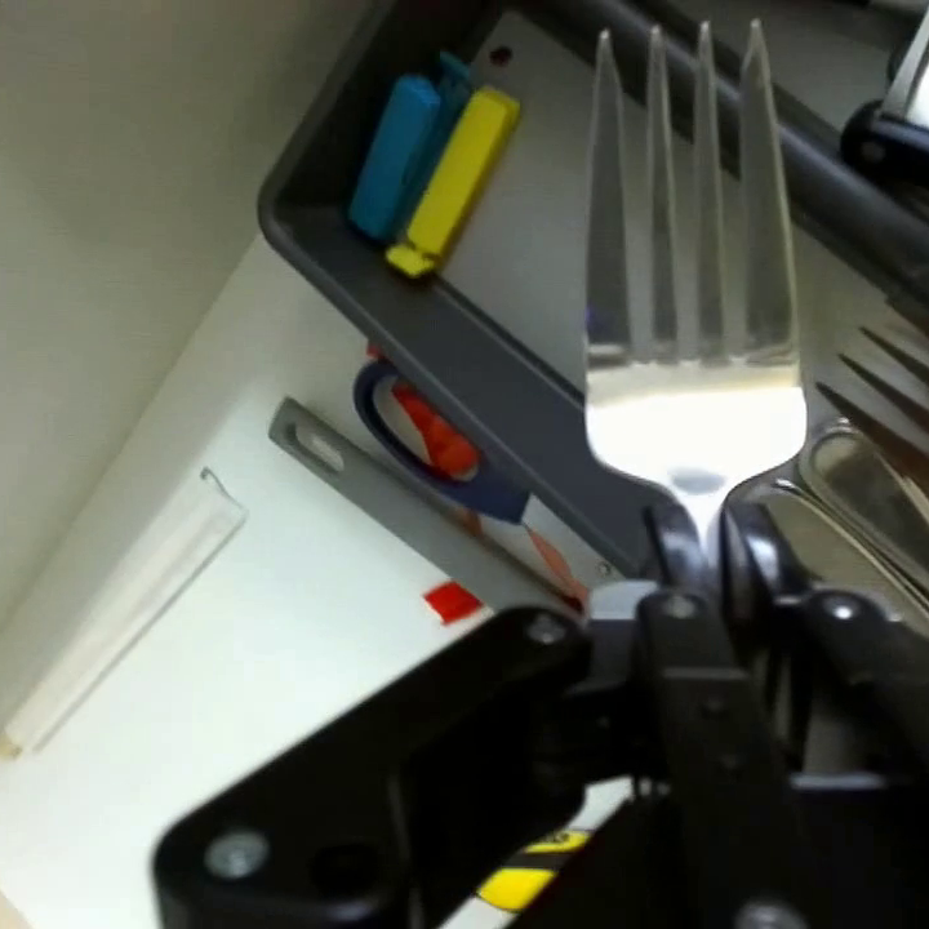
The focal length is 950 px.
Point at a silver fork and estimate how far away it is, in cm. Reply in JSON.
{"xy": [697, 410], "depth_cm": 16.7}
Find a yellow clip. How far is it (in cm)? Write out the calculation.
Pixel: (490, 111)
Edges: (406, 274), (503, 93)
Span in pixels = √((503 - 406)² + (274 - 93)²) = 205 px
True span ≈ 6.3 cm
Depth = focal length × true span / span in pixels = 950 × 6.3 / 205 = 29.2 cm
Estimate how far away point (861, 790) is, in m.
0.10
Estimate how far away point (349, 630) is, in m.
0.38
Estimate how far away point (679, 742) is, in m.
0.09
